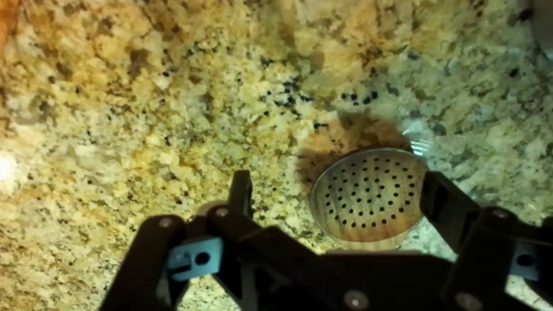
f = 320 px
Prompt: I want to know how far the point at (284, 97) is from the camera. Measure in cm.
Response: 19.8 cm

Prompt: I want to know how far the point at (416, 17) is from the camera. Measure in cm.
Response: 17.5 cm

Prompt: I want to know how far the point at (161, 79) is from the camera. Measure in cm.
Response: 19.5 cm

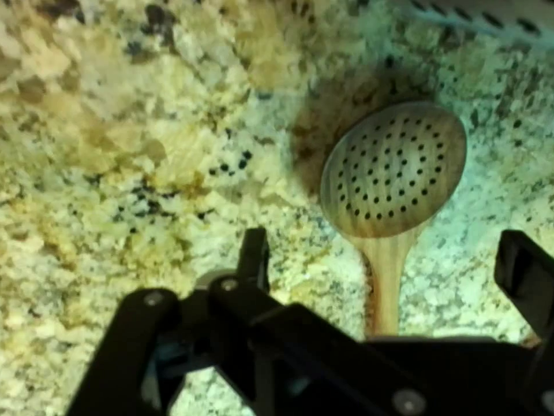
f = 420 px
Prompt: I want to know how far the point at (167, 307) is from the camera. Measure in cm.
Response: 10.6 cm

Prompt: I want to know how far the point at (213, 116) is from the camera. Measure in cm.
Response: 19.3 cm

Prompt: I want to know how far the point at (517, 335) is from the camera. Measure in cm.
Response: 33.6 cm

